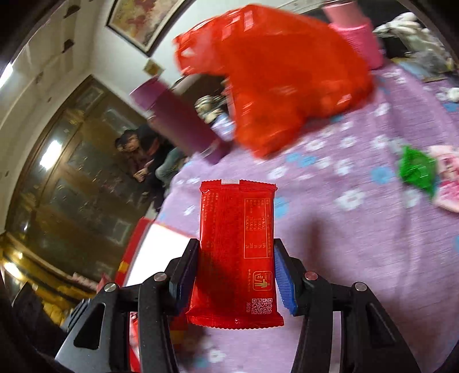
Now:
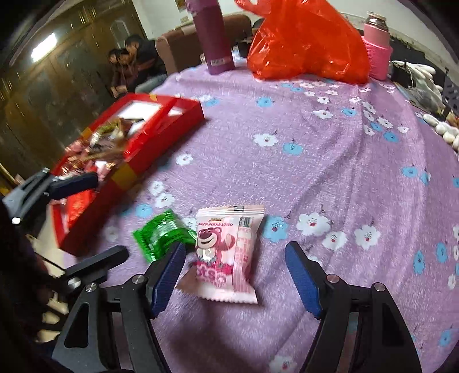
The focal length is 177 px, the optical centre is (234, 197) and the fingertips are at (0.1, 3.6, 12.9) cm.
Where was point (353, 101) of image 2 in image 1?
[378, 147]
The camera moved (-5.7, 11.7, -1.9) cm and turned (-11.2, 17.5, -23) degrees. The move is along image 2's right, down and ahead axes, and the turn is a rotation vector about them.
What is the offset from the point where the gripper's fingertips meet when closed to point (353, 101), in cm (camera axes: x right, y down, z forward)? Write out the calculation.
Match in image 1: (378, 147)
Lens distortion: too large to triangulate
Estimated depth ≈ 19.3 cm
Right of the camera ≈ 18.1 cm
Down from the camera ≈ -14.5 cm
Offset = (right, down, depth) - fingertips = (18.1, -14.5, 19.3) - (0.1, 3.6, 12.9) = (18.0, -18.1, 6.4) cm
If I closed now, would that point be between the fingertips? no
